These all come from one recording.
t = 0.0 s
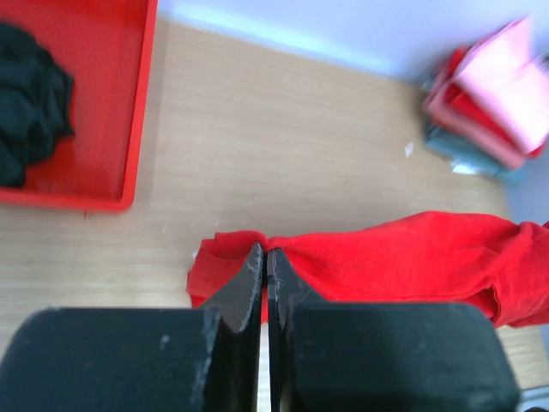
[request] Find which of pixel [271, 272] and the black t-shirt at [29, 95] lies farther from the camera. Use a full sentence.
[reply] Between pixel [271, 272] and the black t-shirt at [29, 95], the one lying at greater depth is the black t-shirt at [29, 95].
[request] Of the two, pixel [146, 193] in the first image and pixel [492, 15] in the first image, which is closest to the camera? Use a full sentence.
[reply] Looking at pixel [146, 193] in the first image and pixel [492, 15] in the first image, the camera sits closer to pixel [146, 193] in the first image.
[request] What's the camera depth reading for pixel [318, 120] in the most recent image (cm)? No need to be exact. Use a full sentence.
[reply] Pixel [318, 120] in the most recent image has a depth from the camera of 68 cm.
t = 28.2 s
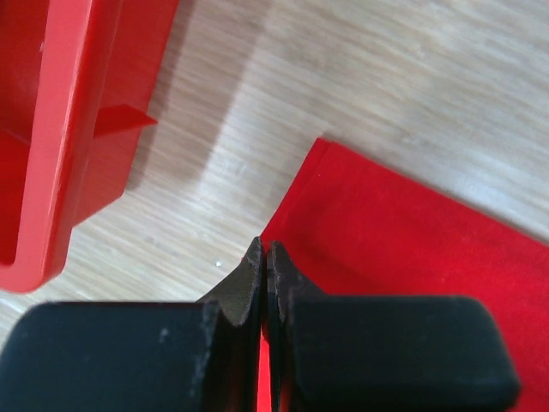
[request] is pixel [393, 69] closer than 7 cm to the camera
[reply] No.
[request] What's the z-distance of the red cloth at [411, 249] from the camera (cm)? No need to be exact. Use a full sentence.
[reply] The camera is separated from the red cloth at [411, 249] by 17 cm.
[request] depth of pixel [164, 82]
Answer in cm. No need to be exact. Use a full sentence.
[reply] From where the picture was taken, pixel [164, 82] is about 17 cm away.
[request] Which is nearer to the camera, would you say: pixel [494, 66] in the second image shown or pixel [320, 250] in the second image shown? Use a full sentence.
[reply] Comparing pixel [494, 66] in the second image shown with pixel [320, 250] in the second image shown, the nearer to the camera is pixel [494, 66] in the second image shown.
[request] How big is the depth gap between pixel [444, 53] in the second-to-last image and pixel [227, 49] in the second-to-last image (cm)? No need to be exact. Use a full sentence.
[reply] The offset in depth of pixel [444, 53] in the second-to-last image relative to pixel [227, 49] in the second-to-last image is 12 cm.
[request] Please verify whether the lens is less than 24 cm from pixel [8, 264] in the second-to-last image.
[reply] No.
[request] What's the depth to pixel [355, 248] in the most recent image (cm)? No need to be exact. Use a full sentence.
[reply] The z-distance from the camera to pixel [355, 248] in the most recent image is 18 cm.
